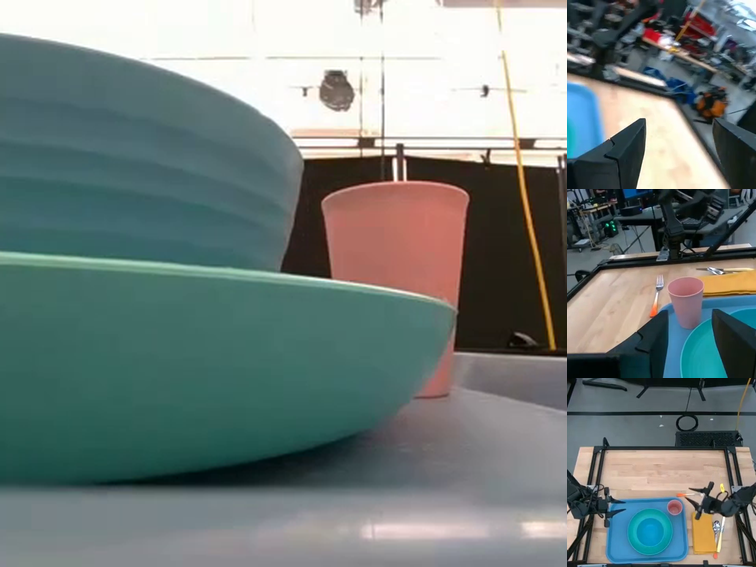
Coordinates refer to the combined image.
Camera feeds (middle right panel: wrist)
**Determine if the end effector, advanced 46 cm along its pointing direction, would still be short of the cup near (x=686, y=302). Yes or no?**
No.

